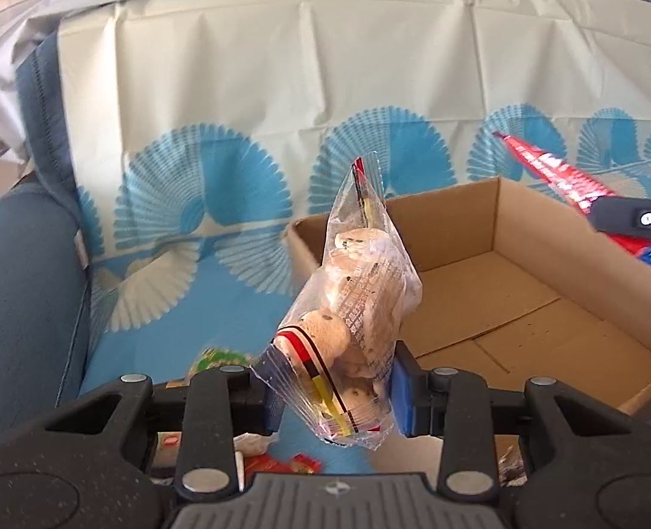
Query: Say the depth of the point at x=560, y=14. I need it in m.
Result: About 0.758 metres.
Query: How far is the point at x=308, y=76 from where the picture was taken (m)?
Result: About 0.650 metres.
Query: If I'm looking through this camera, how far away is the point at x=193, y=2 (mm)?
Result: About 584 millimetres.
